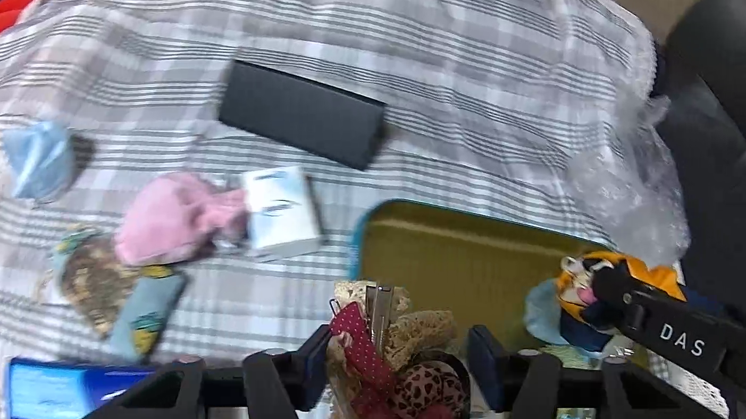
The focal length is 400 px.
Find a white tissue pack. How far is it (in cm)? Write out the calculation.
Pixel: (282, 213)
Endpoints: (248, 216), (315, 208)
Span in the image = √((315 − 248)² + (216 − 208)²) = 67 px
Physical span ≈ 5.3 cm
Distance = focal length × physical span / span in the image = 400 × 5.3 / 67 = 31.6 cm
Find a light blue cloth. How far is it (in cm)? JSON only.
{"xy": [543, 314], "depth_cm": 33.3}
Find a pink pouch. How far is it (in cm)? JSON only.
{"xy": [173, 219], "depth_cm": 24.9}
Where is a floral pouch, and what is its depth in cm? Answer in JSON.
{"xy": [109, 294], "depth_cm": 23.0}
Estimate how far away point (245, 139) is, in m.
0.36
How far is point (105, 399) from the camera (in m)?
0.17
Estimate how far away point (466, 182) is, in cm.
40.0
